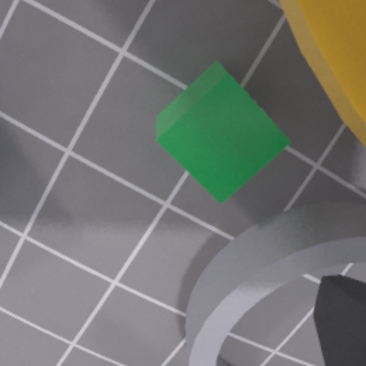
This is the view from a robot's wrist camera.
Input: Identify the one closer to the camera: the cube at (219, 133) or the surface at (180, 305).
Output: the cube at (219, 133)
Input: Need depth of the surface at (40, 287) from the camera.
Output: ~15.5 cm
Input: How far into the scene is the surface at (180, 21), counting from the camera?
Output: ~12.3 cm
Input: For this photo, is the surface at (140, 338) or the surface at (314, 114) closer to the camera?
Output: the surface at (314, 114)
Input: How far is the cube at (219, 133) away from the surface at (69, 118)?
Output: ~4.7 cm
